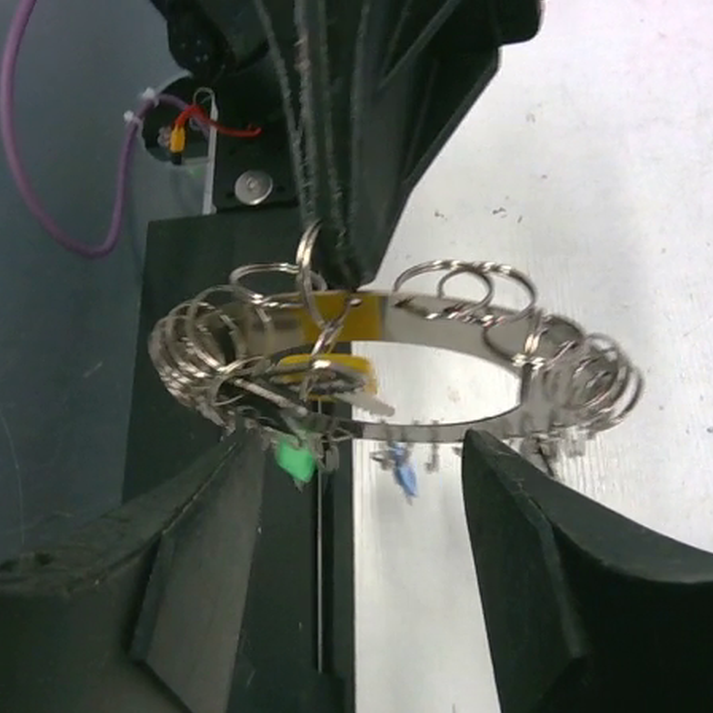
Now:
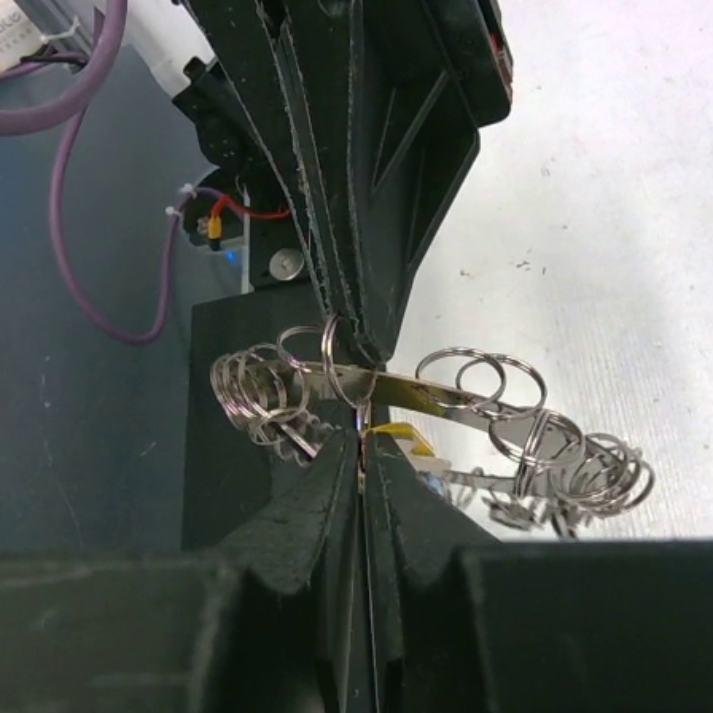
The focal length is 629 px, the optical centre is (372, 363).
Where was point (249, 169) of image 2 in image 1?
[220, 78]
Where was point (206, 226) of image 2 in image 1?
[168, 138]
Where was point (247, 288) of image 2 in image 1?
[209, 209]
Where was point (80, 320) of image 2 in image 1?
[23, 227]
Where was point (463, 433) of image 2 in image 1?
[425, 377]
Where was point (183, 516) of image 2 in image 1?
[128, 441]
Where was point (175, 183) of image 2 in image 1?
[136, 87]
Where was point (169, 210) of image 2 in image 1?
[128, 116]
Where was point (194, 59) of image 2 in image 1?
out of view
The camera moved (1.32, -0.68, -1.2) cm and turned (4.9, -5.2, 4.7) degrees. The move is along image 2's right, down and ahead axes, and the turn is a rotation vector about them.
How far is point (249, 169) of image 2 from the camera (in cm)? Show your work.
Match in image 1: (220, 78)
Lens distortion: small
Without the rotation = (220, 78) rotated by (-4.9, 5.2, -4.7) degrees = (264, 155)
Shift in x = 264 − 249 = 15 px
Pixels from centre = 264 − 372 = -108 px
Depth = (focal length × move right − pixels from centre × move ahead) ÷ shift = (629 × 1.32 − (-108) × (-1.2)) ÷ 15 = (830.28 − 129.6) ÷ 15 = 700.68 ÷ 15 = 46.7 cm
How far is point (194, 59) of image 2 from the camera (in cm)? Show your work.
Match in image 1: out of view, so can't triangulate
Depth ≈ 39.7 cm
